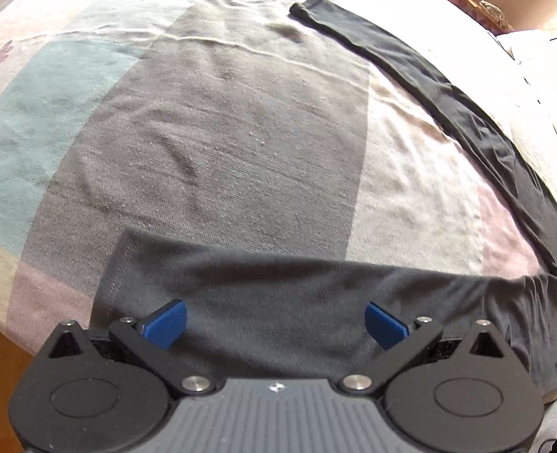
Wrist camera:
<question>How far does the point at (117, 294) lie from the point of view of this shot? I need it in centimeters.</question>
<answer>14.5 cm</answer>
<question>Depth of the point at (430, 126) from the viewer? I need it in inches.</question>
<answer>10.7 in</answer>
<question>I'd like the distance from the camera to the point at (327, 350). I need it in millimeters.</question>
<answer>171 mm</answer>
